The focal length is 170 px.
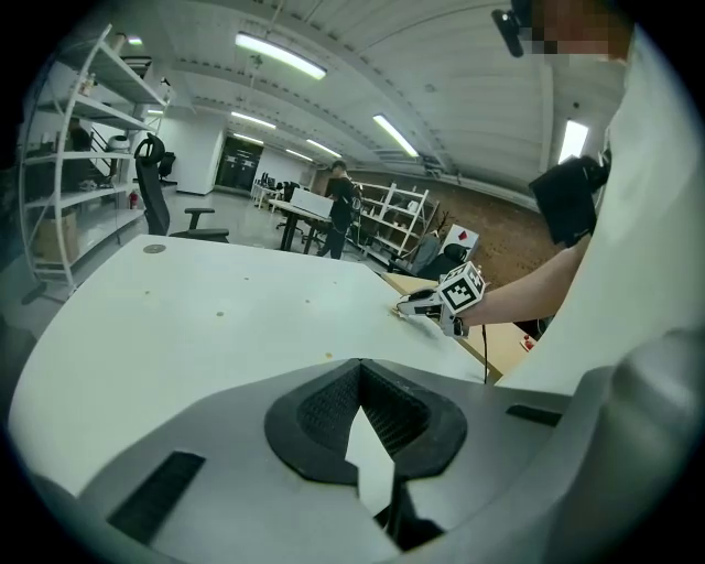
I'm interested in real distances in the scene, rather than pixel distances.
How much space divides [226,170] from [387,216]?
626.8cm

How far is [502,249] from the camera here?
2.592m

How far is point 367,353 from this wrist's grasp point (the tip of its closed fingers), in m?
0.173

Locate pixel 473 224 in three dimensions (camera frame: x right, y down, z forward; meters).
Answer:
(2.469, -1.179, 3.009)

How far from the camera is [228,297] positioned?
0.808ft

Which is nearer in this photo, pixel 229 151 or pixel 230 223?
pixel 230 223

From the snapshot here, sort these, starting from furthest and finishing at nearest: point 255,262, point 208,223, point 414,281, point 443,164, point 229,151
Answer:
point 229,151 → point 443,164 → point 208,223 → point 414,281 → point 255,262

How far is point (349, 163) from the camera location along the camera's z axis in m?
5.234

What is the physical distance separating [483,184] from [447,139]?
1133 millimetres

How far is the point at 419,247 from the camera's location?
357.8 cm

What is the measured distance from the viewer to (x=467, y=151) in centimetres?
227.2

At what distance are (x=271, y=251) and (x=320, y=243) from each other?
10.306ft

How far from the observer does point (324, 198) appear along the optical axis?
199.4 cm

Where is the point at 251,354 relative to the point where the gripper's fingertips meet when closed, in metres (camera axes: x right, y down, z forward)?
(-0.141, 0.042, 0.072)

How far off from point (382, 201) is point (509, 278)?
3.460m

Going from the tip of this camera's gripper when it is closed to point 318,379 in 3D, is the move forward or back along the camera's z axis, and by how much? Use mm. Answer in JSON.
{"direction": "back", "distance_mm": 29}

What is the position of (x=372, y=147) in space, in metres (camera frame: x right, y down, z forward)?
(0.443, -3.524, 3.722)

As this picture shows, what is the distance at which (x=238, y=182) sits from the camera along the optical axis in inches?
197.21

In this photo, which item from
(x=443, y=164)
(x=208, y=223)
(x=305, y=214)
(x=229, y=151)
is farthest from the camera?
(x=229, y=151)

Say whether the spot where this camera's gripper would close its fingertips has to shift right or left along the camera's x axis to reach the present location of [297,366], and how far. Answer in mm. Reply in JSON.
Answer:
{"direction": "left", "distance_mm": 84}

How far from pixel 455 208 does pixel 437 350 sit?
398.2 centimetres

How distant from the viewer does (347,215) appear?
2215 mm

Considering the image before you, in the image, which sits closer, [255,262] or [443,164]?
[255,262]

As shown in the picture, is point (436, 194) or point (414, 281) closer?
point (414, 281)

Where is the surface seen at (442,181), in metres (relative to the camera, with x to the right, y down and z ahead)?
(2.050, -2.355, 3.378)

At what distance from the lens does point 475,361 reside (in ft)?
1.143

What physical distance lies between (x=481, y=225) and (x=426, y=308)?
12.162 feet
